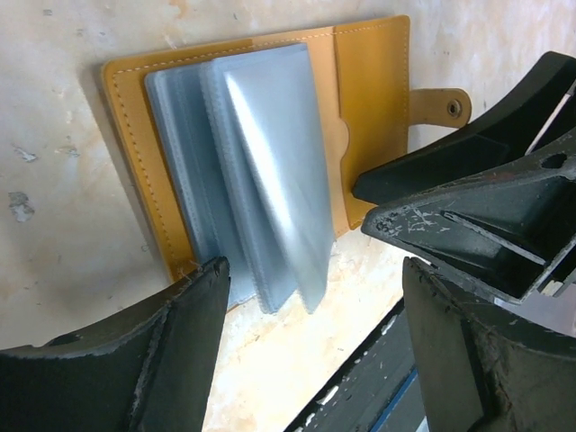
The range from the camera to the surface at 30,146 is 116mm.
The holder @ 372,108 sits 202mm from the camera.
Along the optical axis, the surface at 562,30 is offset behind the surface at 175,68 by 278mm.
The distance between the lens and the surface at 368,52 is 191mm.
